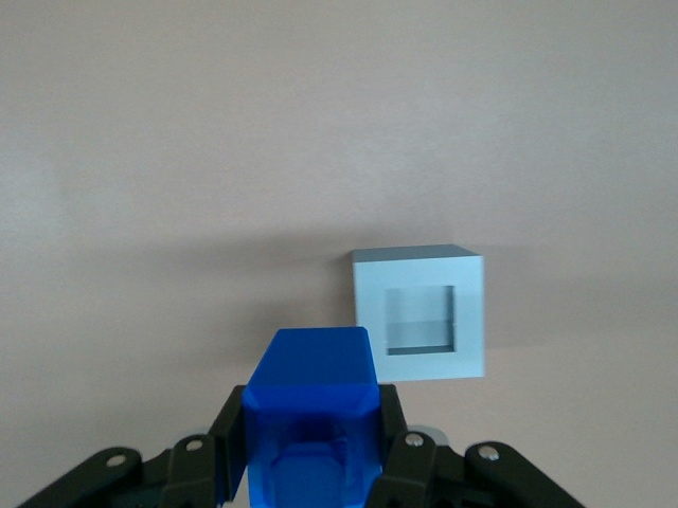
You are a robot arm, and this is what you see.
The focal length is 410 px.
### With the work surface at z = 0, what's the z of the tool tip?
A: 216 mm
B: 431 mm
A

